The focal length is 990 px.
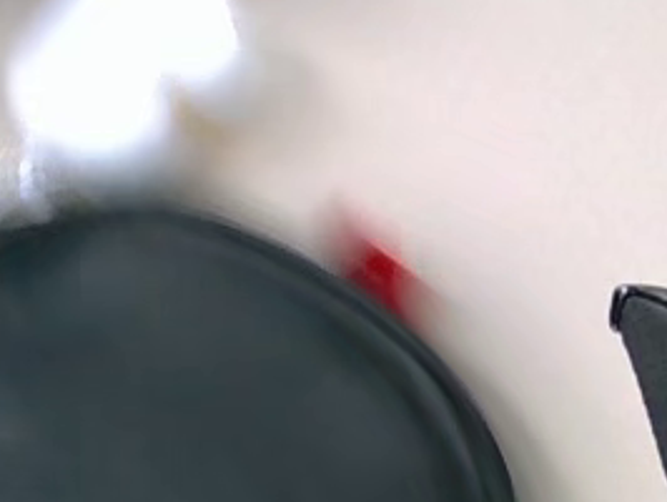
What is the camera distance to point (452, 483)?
198 millimetres

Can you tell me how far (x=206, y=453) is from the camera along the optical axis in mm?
202

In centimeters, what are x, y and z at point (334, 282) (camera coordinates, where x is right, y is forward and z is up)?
(0.0, 22.9, -0.7)

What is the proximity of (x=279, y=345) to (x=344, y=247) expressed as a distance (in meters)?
0.039

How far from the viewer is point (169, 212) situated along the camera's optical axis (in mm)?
240

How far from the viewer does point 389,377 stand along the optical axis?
211 mm

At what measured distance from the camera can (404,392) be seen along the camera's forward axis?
0.209 meters

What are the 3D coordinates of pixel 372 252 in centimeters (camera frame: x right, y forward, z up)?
(0.9, 24.4, 0.0)

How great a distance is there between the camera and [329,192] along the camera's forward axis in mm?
256

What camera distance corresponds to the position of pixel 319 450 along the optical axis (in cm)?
20.1

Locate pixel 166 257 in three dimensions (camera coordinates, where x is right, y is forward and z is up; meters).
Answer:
(-0.040, 0.232, -0.002)

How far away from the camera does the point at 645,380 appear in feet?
0.347

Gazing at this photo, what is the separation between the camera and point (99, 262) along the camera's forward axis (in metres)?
0.231
